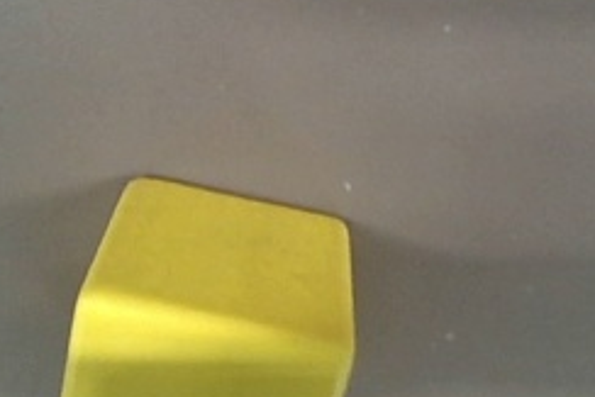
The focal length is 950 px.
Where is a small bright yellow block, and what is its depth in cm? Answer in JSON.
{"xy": [213, 339], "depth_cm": 16.0}
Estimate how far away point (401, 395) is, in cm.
22.4
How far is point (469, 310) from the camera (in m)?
0.216
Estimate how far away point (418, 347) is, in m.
0.219
